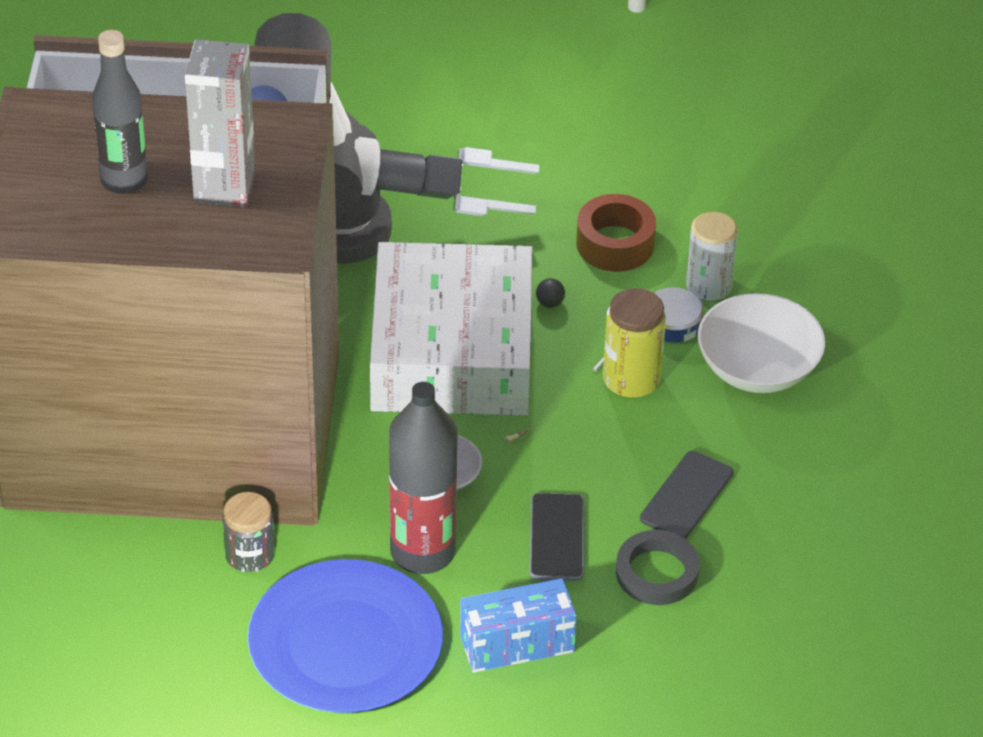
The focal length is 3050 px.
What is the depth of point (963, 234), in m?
4.511
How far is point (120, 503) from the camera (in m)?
4.086
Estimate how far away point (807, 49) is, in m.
4.794
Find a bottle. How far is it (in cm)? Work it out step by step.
Location: (423, 484)
Edge pixels: (389, 477), (456, 477)
Span in pixels = 456 − 389 = 67 px
True span ≈ 8.7 cm
Distance from the camera = focal length × true span ÷ span in pixels = 3050 × 8.7 ÷ 67 = 396.0 cm
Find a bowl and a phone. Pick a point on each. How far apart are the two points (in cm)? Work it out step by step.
Bowl: pixel (761, 342), depth ≈ 434.2 cm
Phone: pixel (557, 536), depth ≈ 408.2 cm
Difference across the image ≈ 39.6 cm
Depth difference = 434.2 − 408.2 = 26.0 cm
Total distance = √(difference across the image² + depth difference²) = √(39.6² + 26.0²) = 47.4 cm
